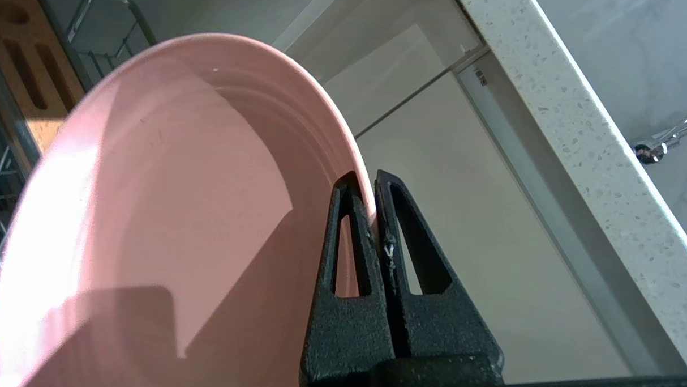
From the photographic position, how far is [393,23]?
0.993 ft

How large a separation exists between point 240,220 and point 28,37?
244 millimetres

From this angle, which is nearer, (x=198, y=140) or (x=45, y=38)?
(x=198, y=140)

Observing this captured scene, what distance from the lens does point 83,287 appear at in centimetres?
20.0

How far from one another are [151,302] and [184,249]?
0.04 m

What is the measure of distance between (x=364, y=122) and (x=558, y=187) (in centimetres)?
17.2

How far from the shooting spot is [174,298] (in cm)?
20.0

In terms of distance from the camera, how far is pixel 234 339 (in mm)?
181

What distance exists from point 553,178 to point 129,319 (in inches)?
11.05

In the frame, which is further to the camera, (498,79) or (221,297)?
(498,79)

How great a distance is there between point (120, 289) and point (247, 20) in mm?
213

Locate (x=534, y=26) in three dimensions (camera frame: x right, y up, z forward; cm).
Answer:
(12.0, 10.5, 23.2)

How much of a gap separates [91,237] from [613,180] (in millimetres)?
307

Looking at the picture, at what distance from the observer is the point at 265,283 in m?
0.18

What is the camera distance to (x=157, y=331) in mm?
196

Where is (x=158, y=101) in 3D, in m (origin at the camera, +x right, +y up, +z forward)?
(-0.097, 0.048, 0.195)

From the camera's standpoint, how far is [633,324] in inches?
9.69

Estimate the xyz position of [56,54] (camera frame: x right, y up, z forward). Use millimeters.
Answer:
(-225, 109, 294)

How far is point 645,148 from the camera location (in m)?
0.72

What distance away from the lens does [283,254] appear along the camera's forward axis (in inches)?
6.94

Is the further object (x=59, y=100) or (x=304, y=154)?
(x=59, y=100)
